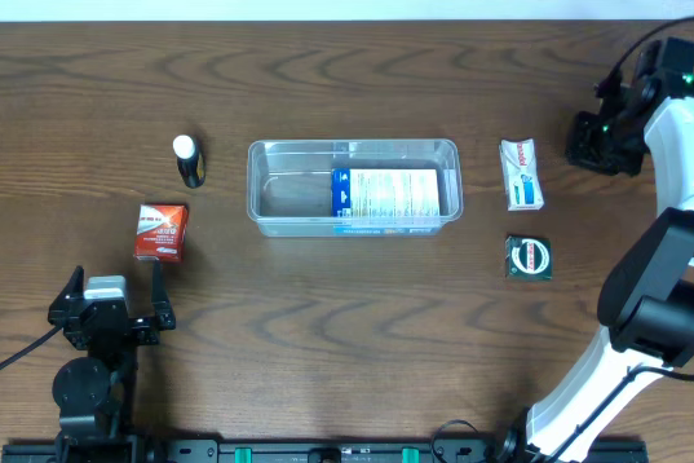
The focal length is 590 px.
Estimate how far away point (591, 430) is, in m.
0.626
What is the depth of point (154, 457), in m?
0.709
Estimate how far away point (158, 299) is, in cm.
70.7
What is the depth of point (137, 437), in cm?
64.5
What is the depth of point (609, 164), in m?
0.795
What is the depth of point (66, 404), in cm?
57.7
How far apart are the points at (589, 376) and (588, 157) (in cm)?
33.7
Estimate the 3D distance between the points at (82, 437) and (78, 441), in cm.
2.2
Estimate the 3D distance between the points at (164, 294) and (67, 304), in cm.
11.4
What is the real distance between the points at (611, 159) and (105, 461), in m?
0.721
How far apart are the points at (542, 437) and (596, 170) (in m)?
0.378
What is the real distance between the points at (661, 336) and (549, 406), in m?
0.178
